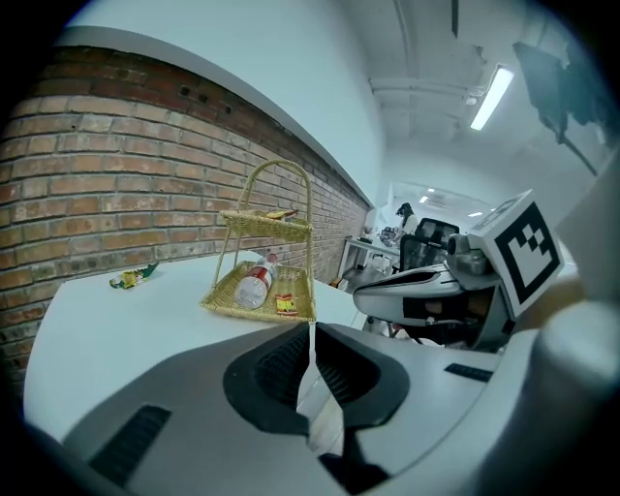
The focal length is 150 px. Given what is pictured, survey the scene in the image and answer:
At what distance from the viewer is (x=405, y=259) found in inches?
42.16

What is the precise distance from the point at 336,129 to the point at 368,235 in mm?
2215

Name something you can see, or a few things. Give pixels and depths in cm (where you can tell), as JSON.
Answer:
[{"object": "two-tier wicker basket", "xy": [261, 282], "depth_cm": 30.4}, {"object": "table", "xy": [106, 329]}]

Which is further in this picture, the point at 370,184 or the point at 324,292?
the point at 370,184

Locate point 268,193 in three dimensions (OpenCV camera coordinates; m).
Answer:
(-0.230, -0.313, 0.741)

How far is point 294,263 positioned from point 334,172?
36.01 inches

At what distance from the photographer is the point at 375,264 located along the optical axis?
382.0cm

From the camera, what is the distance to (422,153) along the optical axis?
2.132 meters

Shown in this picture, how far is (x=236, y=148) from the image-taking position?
1.675 ft

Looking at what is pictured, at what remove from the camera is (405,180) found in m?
2.405

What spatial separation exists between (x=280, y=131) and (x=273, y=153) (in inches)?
5.46

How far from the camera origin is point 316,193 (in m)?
1.121

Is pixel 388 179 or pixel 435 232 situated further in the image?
pixel 388 179

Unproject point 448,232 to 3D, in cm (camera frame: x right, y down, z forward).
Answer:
(94.0, -13.4, 79.2)

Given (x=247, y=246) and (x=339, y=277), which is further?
(x=339, y=277)

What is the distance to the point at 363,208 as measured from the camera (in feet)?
8.425

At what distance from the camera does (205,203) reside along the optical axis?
0.488 m

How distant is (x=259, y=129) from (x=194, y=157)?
0.338m
